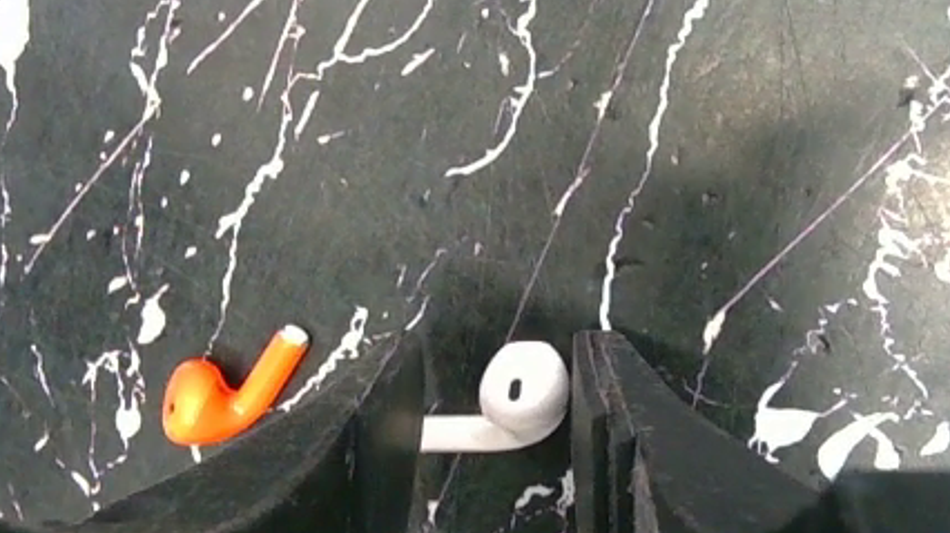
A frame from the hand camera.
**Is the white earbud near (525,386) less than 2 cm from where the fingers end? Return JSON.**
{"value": true}

